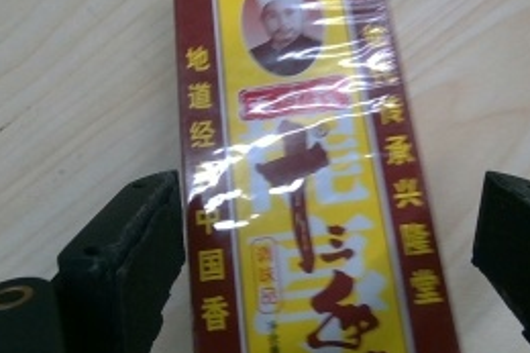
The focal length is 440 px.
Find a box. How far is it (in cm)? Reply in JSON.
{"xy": [323, 319], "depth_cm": 9.8}
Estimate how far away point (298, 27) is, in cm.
11.9
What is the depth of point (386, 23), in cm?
11.8
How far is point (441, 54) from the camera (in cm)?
14.1
